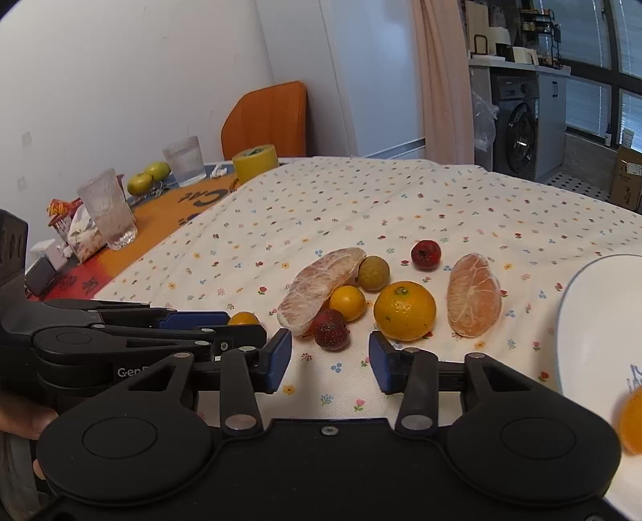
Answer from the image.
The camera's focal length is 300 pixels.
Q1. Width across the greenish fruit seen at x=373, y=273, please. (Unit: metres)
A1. 0.025

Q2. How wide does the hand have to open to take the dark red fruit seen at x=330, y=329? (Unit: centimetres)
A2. 2.1

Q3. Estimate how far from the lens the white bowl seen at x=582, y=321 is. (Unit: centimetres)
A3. 13.5

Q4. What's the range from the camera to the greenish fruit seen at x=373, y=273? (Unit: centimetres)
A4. 22.0

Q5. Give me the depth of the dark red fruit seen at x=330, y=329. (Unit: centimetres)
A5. 18.3

